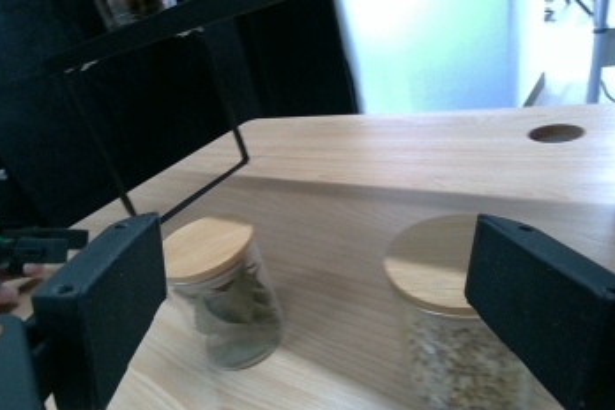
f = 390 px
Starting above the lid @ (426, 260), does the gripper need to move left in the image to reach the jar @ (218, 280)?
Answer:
Yes
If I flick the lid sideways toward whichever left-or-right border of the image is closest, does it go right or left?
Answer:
Right
